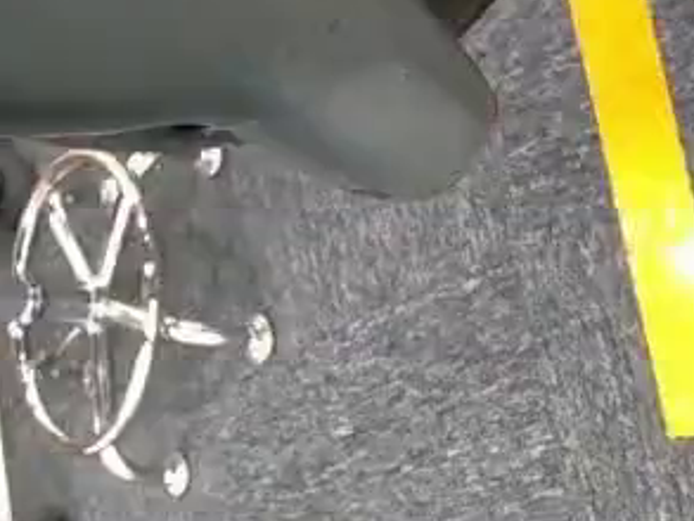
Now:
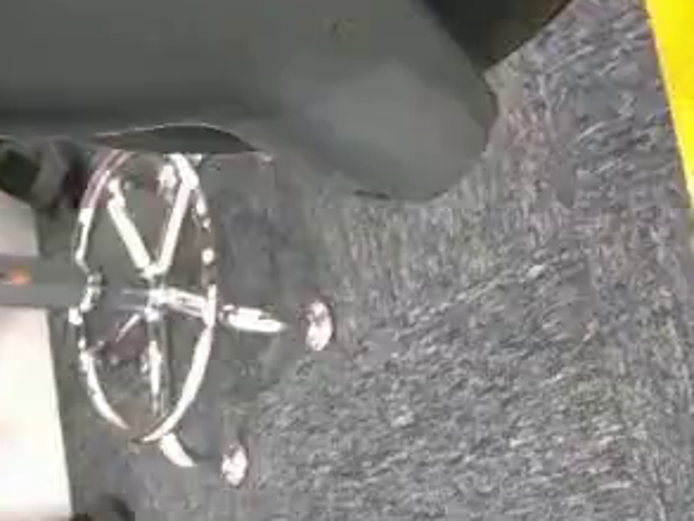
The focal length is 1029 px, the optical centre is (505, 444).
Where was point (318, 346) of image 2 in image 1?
[259, 359]
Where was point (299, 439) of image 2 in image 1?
[240, 451]
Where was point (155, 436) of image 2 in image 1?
[96, 449]
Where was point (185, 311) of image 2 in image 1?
[127, 324]
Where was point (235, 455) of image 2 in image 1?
[177, 468]
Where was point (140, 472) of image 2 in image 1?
[82, 485]
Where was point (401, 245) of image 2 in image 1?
[341, 259]
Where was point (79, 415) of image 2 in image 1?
[19, 428]
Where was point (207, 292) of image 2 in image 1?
[148, 305]
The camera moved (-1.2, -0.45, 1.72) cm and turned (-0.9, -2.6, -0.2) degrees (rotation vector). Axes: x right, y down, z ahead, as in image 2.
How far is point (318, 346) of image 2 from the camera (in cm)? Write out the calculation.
Match in image 1: (259, 359)
Lens distortion: small
Without the rotation = (259, 359) rotated by (0.9, 2.6, 0.2) degrees = (308, 343)
Parallax in x = 308 − 318 = -10 px
Pixels from centre = 308 − 505 = -197 px
Depth = (focal length × move right − pixels from centre × move ahead) / parallax = (1029 × (-1.2) − (-197) × 1.72) / (-10) = (-1234.8 − (-338.84)) / (-10) = -895.96 / (-10) = 89.6 cm
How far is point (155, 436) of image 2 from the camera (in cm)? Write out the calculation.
Match in image 1: (96, 449)
Lens distortion: small
Without the rotation = (96, 449) rotated by (0.9, 2.6, 0.2) degrees = (149, 432)
Parallax in x = 149 − 155 = -6 px, too small to triangulate
Depth ≈ 107.8 cm
